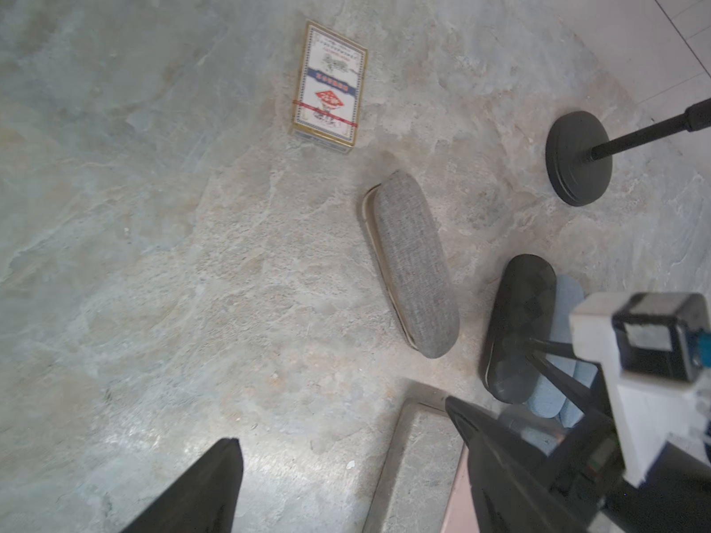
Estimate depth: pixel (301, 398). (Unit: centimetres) 27 cm.
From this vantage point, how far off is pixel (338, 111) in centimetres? 27 cm.
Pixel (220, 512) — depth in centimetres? 8 cm.
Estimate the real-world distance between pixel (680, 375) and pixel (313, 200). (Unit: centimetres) 26 cm.
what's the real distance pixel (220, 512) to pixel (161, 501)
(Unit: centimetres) 2 cm.
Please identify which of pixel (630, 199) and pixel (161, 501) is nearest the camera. Pixel (161, 501).
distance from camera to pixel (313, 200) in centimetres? 28 cm.
